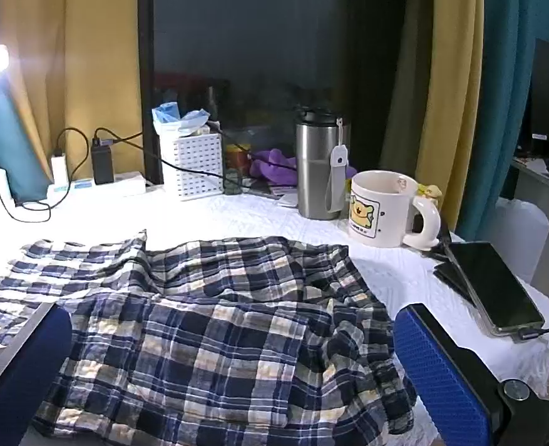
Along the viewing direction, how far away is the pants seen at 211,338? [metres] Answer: 0.287
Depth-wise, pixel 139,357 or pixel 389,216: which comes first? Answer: pixel 139,357
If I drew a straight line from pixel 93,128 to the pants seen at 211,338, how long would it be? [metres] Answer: 0.533
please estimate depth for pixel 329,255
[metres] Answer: 0.464
